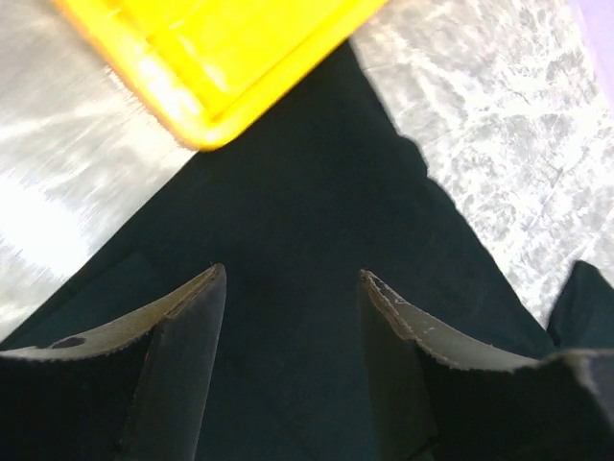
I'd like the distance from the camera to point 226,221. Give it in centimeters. Around 27.2 cm
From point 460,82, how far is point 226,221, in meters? Around 0.238 m
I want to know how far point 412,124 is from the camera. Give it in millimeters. Around 319 mm
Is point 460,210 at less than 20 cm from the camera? No
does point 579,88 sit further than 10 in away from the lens Yes
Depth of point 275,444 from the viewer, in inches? Around 12.6 in
